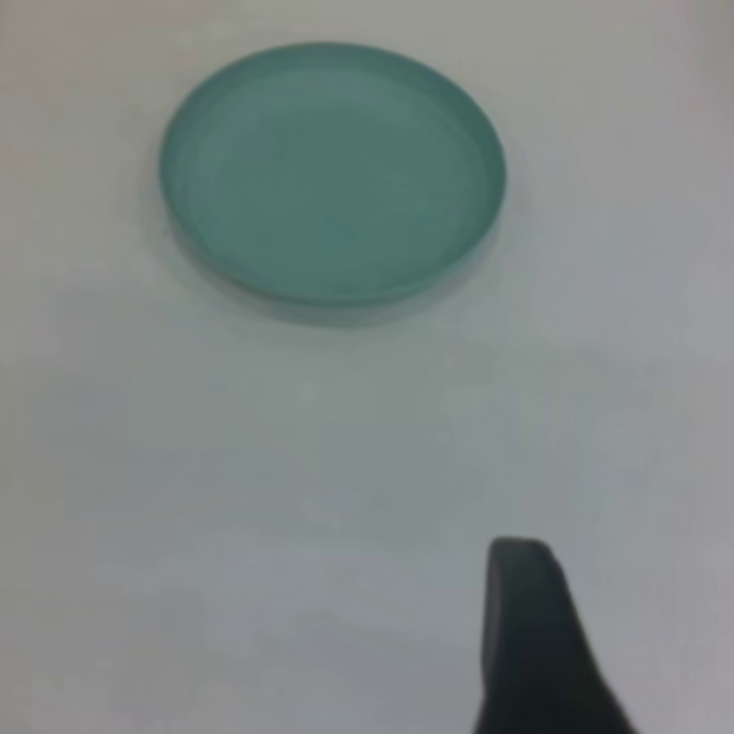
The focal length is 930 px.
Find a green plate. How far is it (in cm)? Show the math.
Location: (332, 172)
Opposite edges: (161, 174), (505, 174)
Size in the image = 505 - 161 = 344 px
Real size ≈ 20.0 cm
Depth = focal length · real size / size in the image = 930 · 20.0 / 344 = 54.1 cm
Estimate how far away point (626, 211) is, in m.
0.560
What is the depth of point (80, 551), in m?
0.441
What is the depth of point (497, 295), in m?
0.525
